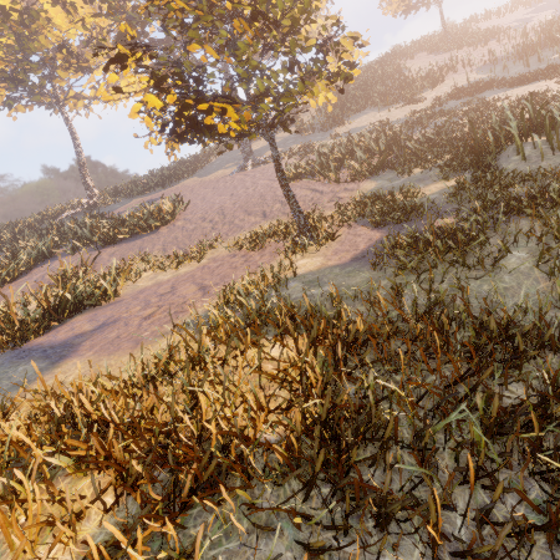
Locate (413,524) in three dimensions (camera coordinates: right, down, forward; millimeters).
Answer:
(829, 1486, 2583)

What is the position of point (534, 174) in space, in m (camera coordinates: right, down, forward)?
(5.42, -2.25, 8.06)

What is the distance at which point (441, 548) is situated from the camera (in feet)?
8.32

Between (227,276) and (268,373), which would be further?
(227,276)

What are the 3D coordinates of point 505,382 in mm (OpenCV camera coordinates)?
(1900, 845, 3367)

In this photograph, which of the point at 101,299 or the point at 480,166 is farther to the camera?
the point at 101,299

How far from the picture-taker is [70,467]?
3.49 metres

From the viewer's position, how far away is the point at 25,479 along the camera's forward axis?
3.19 metres

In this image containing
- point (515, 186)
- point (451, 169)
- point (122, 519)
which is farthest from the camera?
point (451, 169)

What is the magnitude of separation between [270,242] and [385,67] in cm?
3443

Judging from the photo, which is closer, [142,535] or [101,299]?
[142,535]

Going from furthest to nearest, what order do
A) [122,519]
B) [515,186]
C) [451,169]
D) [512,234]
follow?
[451,169] → [515,186] → [512,234] → [122,519]

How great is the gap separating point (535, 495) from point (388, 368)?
50.1 inches

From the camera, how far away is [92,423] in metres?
4.06

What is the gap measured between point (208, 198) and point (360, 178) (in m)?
9.27

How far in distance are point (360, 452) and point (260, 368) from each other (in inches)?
53.4

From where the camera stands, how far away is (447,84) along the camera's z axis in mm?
26103

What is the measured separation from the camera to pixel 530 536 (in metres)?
2.51

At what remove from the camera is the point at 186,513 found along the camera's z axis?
2984 millimetres

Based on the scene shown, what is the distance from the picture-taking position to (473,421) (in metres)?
3.02

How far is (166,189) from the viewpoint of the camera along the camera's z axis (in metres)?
29.3

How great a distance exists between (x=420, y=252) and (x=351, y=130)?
21241mm

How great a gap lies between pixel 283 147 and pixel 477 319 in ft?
85.4
